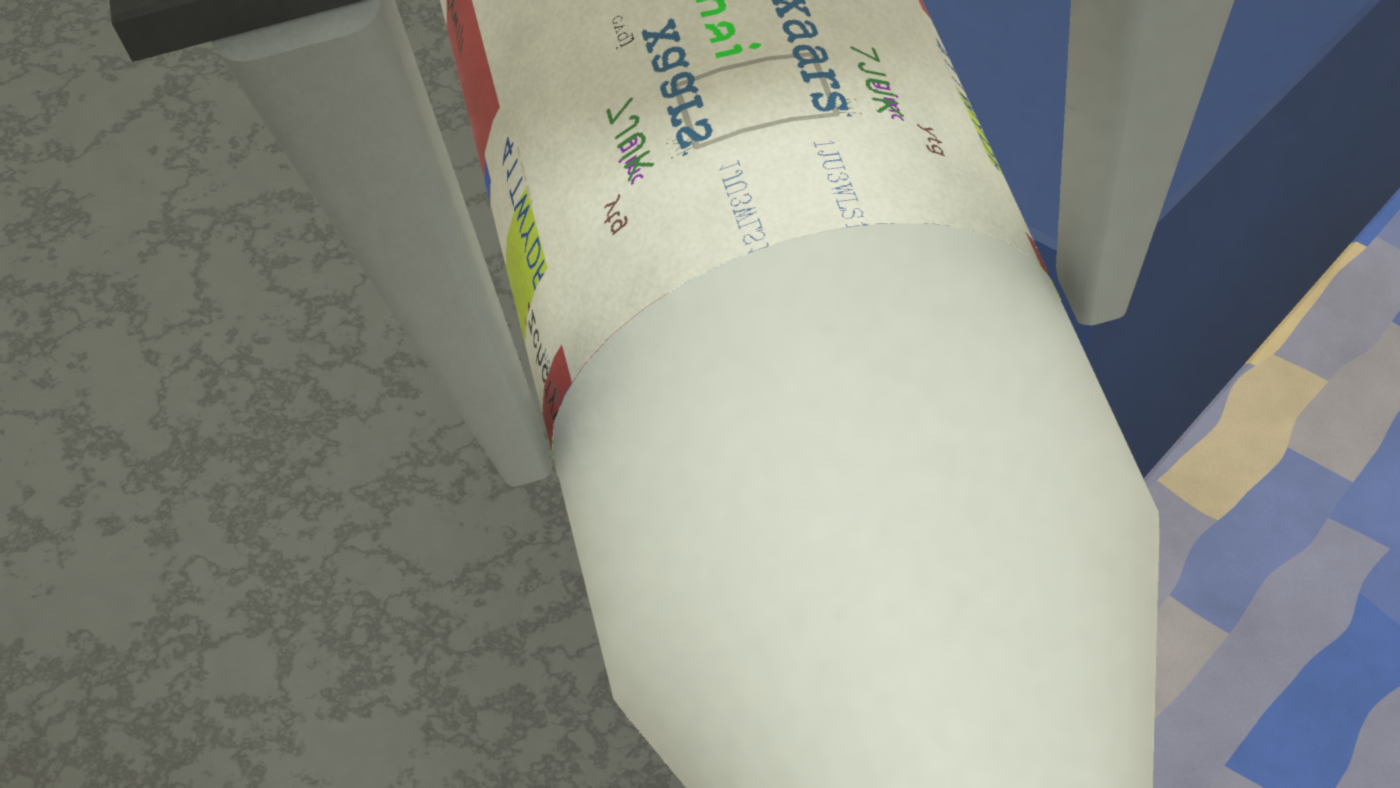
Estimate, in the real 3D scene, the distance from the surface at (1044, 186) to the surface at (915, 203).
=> about 0.897 metres
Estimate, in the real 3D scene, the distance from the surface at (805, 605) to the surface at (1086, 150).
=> about 0.068 metres
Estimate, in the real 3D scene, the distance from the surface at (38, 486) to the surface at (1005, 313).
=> about 1.703 metres
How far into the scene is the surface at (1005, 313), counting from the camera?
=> about 0.229 metres
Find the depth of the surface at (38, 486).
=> about 1.783 metres
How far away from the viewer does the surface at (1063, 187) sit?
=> about 0.242 metres
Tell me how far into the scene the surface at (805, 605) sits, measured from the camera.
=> about 0.209 metres
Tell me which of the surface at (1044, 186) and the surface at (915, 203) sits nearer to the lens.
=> the surface at (915, 203)
